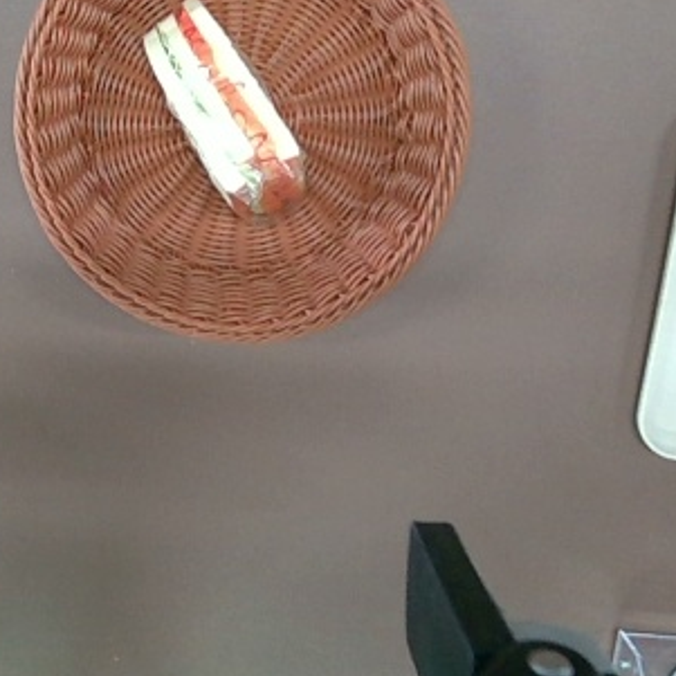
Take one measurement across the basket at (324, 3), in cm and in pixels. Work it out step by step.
True size ≈ 28.9 cm
Edge pixels: (16, 111), (470, 111)
Apparent size = 470 - 16 = 454 px
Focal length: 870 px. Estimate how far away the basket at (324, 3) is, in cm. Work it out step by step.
Depth = focal length * true size / apparent size = 870 * 28.9 / 454 = 55.4 cm
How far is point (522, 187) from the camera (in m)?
0.62
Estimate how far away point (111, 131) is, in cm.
60.5
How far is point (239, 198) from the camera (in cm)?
57.3
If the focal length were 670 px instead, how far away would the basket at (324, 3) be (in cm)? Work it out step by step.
Depth = focal length * true size / apparent size = 670 * 28.9 / 454 = 42.6 cm
